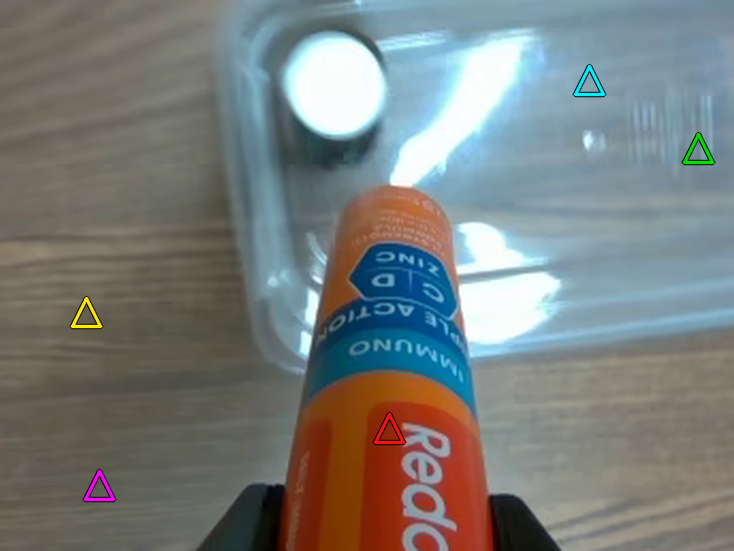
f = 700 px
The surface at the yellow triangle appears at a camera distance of 33.4 centimeters.
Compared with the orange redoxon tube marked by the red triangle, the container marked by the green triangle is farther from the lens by 25.2 centimeters.
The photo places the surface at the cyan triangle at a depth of 33.0 centimeters.
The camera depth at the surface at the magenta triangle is 35.0 centimeters.
